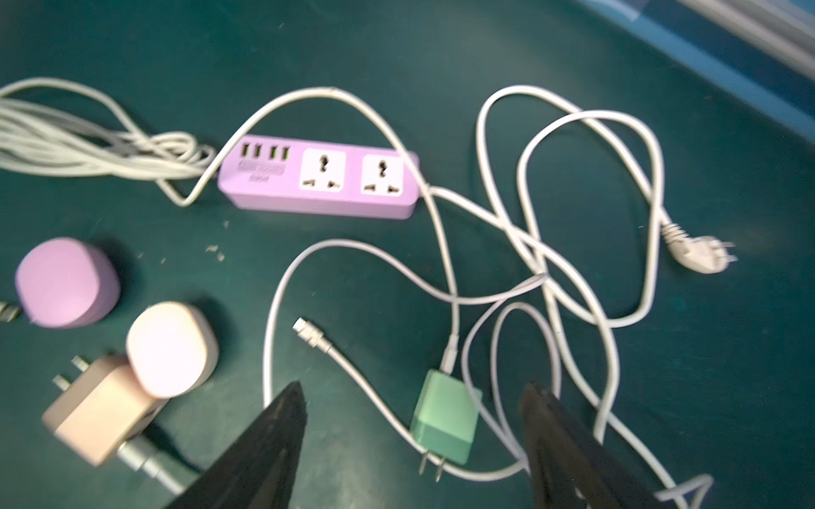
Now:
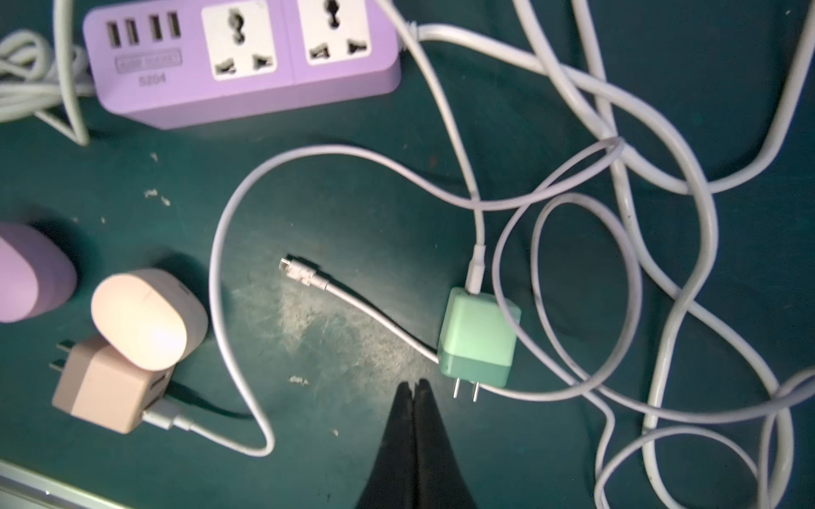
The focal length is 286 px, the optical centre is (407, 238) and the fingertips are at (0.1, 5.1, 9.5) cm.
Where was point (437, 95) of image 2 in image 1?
[437, 227]
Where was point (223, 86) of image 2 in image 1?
[303, 192]
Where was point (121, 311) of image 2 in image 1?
[155, 334]
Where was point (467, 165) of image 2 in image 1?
[451, 273]
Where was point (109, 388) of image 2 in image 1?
[106, 409]
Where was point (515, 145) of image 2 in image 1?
[483, 269]
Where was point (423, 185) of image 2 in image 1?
[418, 282]
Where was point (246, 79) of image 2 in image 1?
[319, 192]
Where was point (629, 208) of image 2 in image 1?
[558, 327]
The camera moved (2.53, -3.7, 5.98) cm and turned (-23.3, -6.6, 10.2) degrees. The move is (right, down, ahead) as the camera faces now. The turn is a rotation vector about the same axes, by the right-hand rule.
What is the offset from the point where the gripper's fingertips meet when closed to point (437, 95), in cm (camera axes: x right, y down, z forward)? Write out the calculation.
In image 1: (437, 227)
Lens distortion: small
Corrected for the turn = (437, 227) rotated by (23.3, 6.6, -10.2) degrees = (462, 91)
Shift in x = 462 - 437 = 25 px
Pixels from centre = 462 - 407 = 55 px
Depth = (focal length * move right - pixels from centre * move ahead) / shift = (286 * 2.53 - 55 * 5.98) / 25 = (723.58 - 328.9) / 25 = 394.68 / 25 = 15.8 cm
Right of the camera ≈ 1.6 cm
Down from the camera ≈ -7.3 cm
From the fingertips = (right, down, depth) - fingertips = (1.6, -7.3, 15.8) - (0.1, 5.1, 9.5) = (1.5, -12.4, 6.3) cm
Between the fingers? no
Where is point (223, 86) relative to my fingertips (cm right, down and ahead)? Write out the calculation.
In image 1: (303, 192)
Lens distortion: small
Corrected for the turn = (303, 192) rotated by (23.3, 6.6, -10.2) degrees = (309, 82)
Shift in x = 309 - 223 = 86 px
Pixels from centre = 309 - 407 = -98 px
Depth = (focal length * move right - pixels from centre * move ahead) / shift = (286 * 2.53 - (-98) * 5.98) / 86 = (723.58 - (-586.04)) / 86 = 1309.62 / 86 = 15.2 cm
Right of the camera ≈ -9.9 cm
Down from the camera ≈ -7.5 cm
From the fingertips = (right, down, depth) - fingertips = (-9.9, -7.5, 15.2) - (0.1, 5.1, 9.5) = (-10.0, -12.6, 5.7) cm
Between the fingers? no
